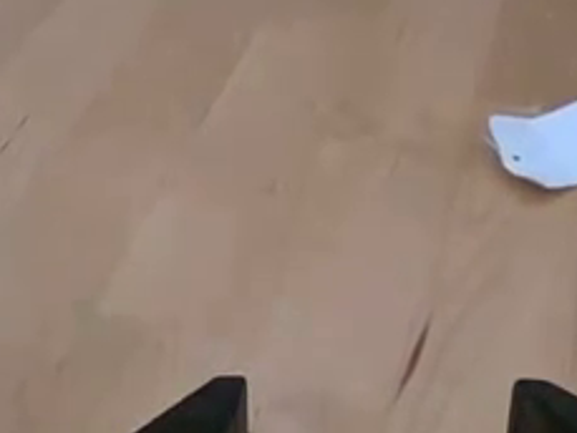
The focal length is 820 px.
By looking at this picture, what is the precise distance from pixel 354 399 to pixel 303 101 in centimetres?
13.4

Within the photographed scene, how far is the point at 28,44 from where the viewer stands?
0.35 metres

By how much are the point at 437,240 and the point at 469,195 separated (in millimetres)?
25

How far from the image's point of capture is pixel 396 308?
25.0 centimetres

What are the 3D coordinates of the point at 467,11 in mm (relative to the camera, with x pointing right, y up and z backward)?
(77, 88, -361)

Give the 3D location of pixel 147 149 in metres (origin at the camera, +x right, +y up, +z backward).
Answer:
(-0.052, 0.024, -0.304)

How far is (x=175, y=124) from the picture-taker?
0.31 metres

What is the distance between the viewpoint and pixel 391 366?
0.772ft

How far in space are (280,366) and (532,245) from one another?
0.307ft

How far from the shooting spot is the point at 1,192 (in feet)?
0.95

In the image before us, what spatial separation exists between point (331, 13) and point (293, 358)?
0.592ft

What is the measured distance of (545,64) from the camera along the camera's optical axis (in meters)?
0.33

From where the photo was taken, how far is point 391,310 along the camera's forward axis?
0.818 feet

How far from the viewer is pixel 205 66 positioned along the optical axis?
338 mm

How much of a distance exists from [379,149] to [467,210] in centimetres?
4.2

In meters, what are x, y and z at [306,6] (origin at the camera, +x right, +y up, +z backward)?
(0.008, 0.092, -0.367)

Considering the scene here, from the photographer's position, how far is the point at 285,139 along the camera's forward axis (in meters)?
0.30

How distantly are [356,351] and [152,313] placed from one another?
0.210ft
